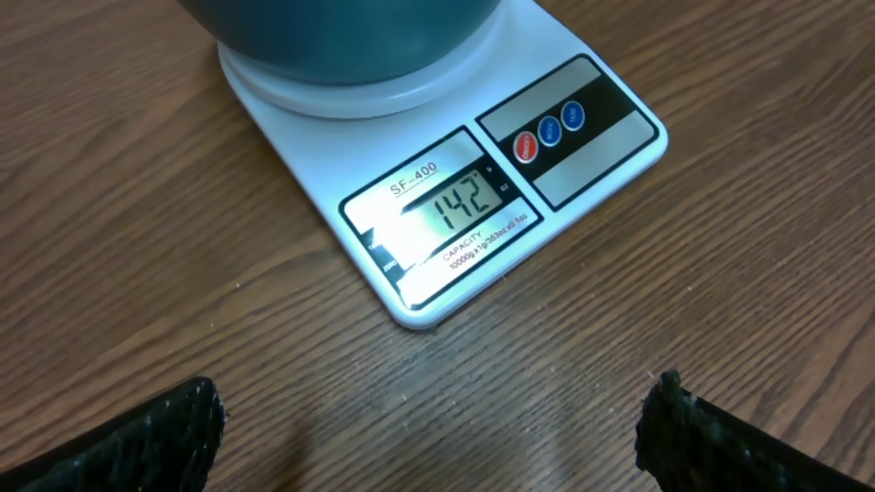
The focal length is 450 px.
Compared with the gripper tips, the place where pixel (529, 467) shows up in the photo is lower.
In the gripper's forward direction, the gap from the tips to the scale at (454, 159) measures 11.8 cm.
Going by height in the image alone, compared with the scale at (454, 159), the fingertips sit lower.
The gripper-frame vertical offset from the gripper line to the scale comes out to 2.2 cm up.
